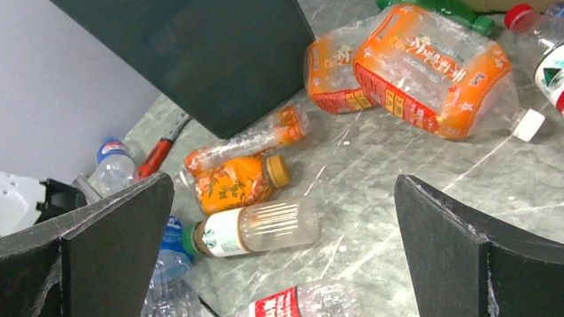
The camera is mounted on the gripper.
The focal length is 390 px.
Which one, the yellow cap at (276, 166) or the green bottle at (439, 2), is not the leftmost of the two?
the green bottle
Is the left half of the image free of the green bottle at (439, 2)?
yes
